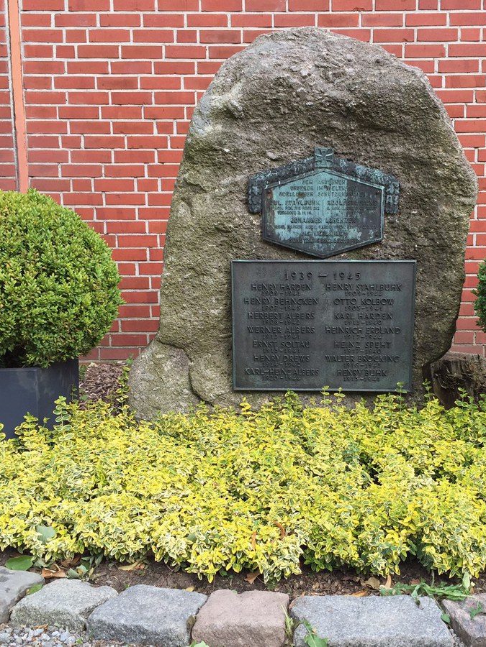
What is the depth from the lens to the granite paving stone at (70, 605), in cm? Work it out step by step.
Edge pixels: (10, 623), (117, 592)
True span across the view: about 38.7 cm
Span in the image = sqrt((117 - 10)^2 + (623 - 592)^2) = 111 px
Focal length: about 640 px
Distance from the camera = focal length * true span / span in the image = 640 * 38.7 / 111 = 223.1 cm
